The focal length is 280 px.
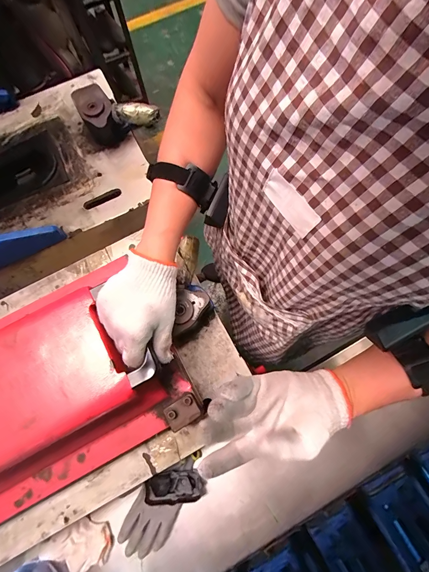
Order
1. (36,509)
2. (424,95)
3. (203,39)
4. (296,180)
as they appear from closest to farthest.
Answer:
1. (424,95)
2. (296,180)
3. (203,39)
4. (36,509)

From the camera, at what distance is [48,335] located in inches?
14.72

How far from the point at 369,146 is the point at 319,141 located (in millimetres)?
34

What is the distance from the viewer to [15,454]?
0.342m

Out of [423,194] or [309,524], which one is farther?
[309,524]

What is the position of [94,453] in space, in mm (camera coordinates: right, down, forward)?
(-175, 245, 412)

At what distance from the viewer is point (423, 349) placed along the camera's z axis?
31.0cm

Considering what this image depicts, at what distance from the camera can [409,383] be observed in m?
0.311

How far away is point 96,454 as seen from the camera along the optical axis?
1.350ft

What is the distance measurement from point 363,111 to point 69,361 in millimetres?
392

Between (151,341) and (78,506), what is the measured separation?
31.3 centimetres

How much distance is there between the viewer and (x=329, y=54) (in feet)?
0.575

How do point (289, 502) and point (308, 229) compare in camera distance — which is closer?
point (308, 229)

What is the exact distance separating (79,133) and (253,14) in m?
0.570

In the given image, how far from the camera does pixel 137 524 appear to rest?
543mm

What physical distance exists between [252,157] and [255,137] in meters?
0.017

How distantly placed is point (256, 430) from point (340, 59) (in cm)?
34.2

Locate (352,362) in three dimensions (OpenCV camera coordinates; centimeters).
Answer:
(17.2, 9.6, 35.0)

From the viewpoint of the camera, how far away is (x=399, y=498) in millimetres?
580

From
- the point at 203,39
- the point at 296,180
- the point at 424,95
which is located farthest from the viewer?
the point at 203,39

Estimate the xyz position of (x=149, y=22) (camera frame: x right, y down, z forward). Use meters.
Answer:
(-0.472, -1.898, 2.026)

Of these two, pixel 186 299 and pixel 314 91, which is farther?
pixel 186 299

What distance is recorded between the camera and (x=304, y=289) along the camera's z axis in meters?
0.291
